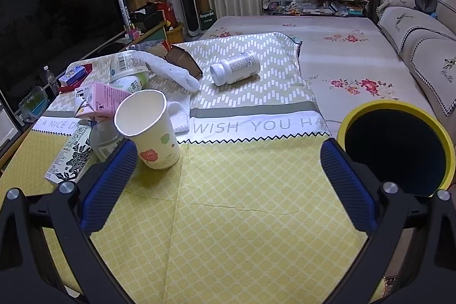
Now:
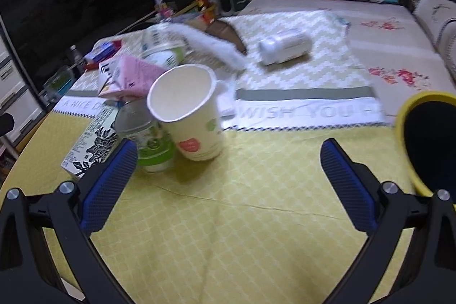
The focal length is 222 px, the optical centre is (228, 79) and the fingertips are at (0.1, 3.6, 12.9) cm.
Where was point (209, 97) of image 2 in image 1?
[161, 116]
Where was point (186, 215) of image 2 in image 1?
[150, 213]
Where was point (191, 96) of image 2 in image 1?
[148, 115]
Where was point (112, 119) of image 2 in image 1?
[86, 136]
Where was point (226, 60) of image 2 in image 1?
[182, 84]
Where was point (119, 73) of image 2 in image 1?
[91, 98]
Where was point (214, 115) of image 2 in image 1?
[167, 130]
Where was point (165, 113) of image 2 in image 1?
[128, 129]
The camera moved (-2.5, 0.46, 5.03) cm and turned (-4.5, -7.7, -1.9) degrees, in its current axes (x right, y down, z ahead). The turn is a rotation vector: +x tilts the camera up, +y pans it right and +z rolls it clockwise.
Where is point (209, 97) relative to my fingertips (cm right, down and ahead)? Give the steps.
Same point in image 1: (161, 116)
Lens distortion: too large to triangulate
Estimated depth ≈ 17.8 cm
Right of the camera = (x - centre x) · depth / focal length = (209 - 228) · 17.8 / 222 = -1.5 cm
Down from the camera = (y - centre y) · depth / focal length = (97 - 79) · 17.8 / 222 = 1.4 cm
From the fingertips = (right, down, depth) - fingertips = (-1.5, 1.4, 17.8) - (0.1, 3.6, 12.9) = (-1.6, -2.2, 4.9) cm
Between the fingers? no
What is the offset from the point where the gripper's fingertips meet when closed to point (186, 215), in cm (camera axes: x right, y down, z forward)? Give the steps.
Same point in image 1: (150, 213)
Lens distortion: too large to triangulate
Estimated depth ≈ 17.9 cm
Right of the camera ≈ -3.9 cm
Down from the camera ≈ 12.9 cm
From the fingertips = (right, down, depth) - fingertips = (-3.9, 12.9, 17.9) - (0.1, 3.6, 12.9) = (-4.0, 9.3, 5.0) cm
Between the fingers? no
